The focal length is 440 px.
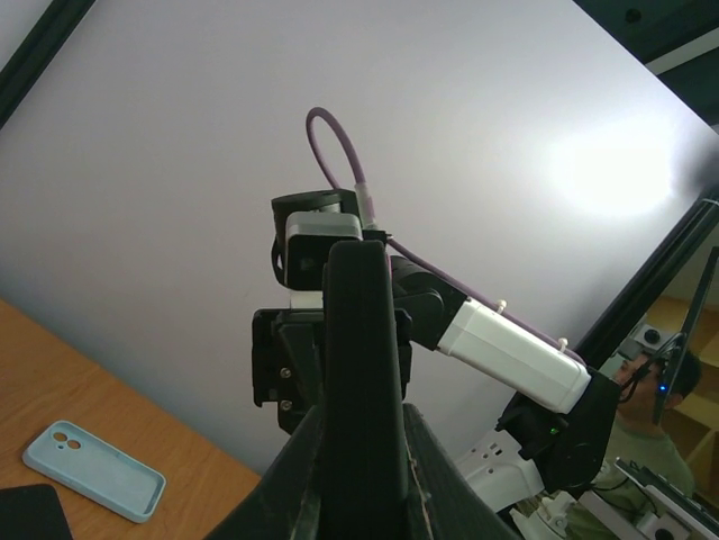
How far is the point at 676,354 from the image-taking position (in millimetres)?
578

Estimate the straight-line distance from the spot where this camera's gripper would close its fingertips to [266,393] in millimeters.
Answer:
196

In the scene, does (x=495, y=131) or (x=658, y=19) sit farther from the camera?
(x=658, y=19)

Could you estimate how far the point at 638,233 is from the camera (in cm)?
76.6

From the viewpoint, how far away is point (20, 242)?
705 mm

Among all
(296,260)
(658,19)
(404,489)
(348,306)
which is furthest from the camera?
(658,19)

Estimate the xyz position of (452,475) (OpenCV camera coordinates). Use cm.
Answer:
(1.4, 2.9, 6.2)

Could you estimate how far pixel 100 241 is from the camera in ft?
2.337

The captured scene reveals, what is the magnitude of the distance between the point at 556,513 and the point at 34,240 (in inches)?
58.27

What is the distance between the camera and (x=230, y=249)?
727mm

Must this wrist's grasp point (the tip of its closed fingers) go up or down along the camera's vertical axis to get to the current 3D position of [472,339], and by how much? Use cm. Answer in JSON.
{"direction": "down", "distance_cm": 2.4}

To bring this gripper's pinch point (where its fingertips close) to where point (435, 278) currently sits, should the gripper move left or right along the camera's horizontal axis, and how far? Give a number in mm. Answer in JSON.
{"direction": "right", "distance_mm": 63}

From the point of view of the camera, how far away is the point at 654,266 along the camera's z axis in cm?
76.0

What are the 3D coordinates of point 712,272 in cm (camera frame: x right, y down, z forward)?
(49.5, 0.2, 60.3)

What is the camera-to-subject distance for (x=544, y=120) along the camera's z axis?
0.730 metres

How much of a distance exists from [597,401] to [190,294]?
1.970 ft

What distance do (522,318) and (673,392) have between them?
23.7 cm

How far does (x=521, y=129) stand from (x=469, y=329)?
0.487m

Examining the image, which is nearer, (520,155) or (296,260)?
(296,260)

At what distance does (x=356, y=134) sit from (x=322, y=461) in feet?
2.284

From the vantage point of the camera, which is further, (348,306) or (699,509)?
(699,509)

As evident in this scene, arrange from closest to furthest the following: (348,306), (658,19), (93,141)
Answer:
1. (348,306)
2. (93,141)
3. (658,19)

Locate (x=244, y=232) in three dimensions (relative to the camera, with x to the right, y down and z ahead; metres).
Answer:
(-0.184, -0.064, 0.725)

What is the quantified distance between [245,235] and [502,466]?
0.505 meters

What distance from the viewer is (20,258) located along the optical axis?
0.706 m

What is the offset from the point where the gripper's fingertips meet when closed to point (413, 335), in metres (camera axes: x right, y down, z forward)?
(0.045, 0.017, 0.258)

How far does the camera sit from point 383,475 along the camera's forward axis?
62mm
